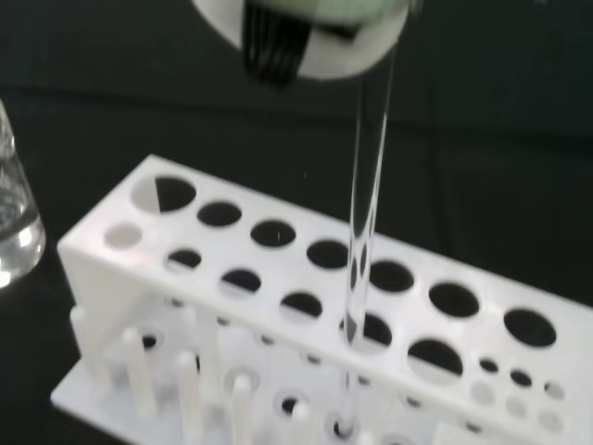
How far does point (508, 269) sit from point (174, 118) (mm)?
284mm
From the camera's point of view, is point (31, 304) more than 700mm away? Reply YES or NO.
NO
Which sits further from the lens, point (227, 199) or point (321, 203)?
point (321, 203)
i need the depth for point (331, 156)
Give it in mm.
448mm
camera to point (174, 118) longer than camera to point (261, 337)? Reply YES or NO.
YES
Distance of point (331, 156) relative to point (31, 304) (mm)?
237mm
